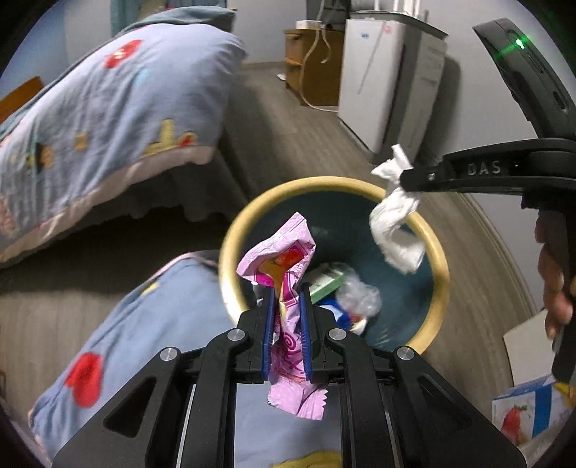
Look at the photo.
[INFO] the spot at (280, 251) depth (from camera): 11.8 centimetres
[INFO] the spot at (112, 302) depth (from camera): 43.5 centimetres
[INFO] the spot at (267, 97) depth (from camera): 127.9 centimetres
